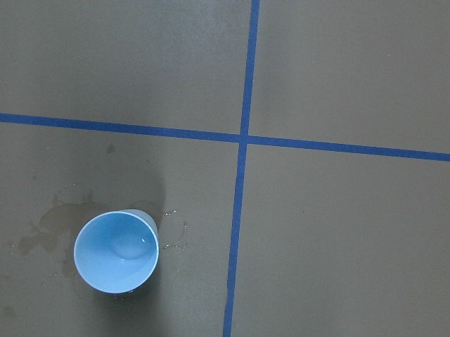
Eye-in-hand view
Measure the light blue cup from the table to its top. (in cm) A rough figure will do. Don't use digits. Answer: eight centimetres
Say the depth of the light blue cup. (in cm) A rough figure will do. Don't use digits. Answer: thirty-eight centimetres
